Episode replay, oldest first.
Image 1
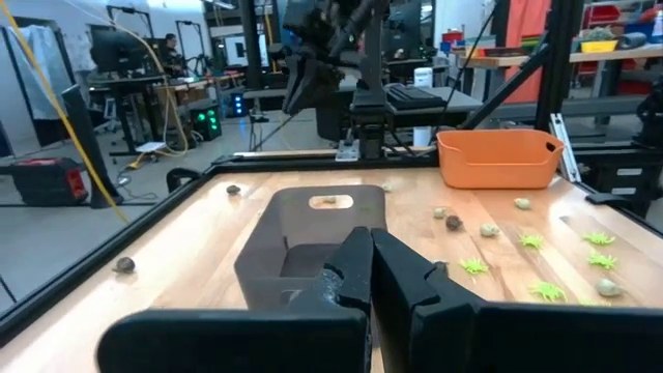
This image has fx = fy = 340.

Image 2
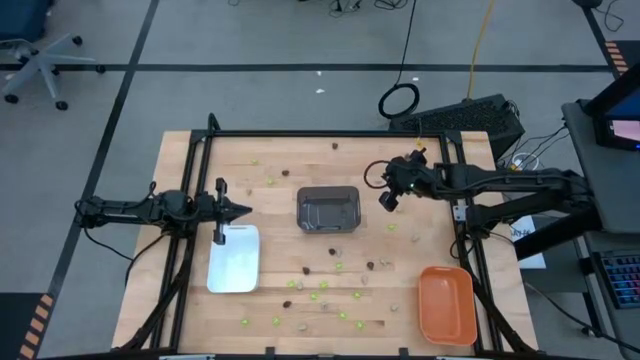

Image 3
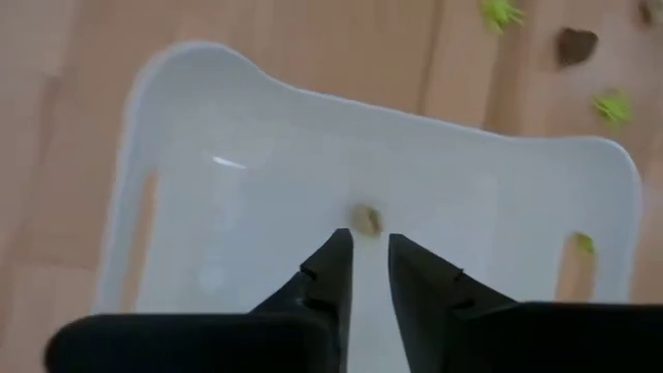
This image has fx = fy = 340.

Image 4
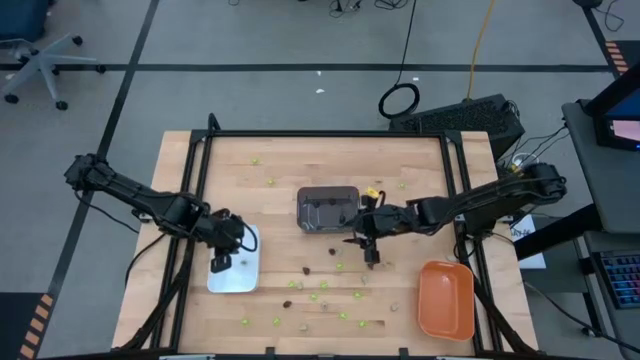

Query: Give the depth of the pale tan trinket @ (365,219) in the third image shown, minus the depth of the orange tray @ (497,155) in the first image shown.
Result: -496 mm
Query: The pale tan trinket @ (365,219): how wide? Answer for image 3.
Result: 19 mm
